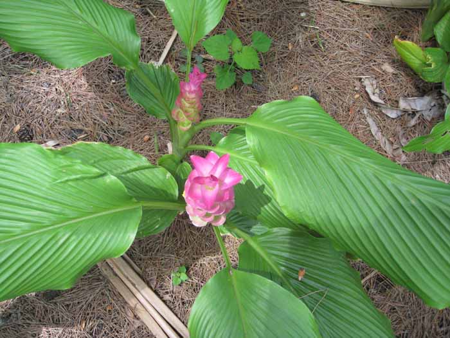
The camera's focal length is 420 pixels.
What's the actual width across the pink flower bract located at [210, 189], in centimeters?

7.8 cm

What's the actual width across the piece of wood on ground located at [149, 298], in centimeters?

3.5 cm

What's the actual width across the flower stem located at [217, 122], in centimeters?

1.2 cm

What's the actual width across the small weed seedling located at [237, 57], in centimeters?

13.4 cm

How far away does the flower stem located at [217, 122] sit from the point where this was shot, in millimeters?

837 mm

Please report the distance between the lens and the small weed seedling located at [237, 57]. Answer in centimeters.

98.4 cm

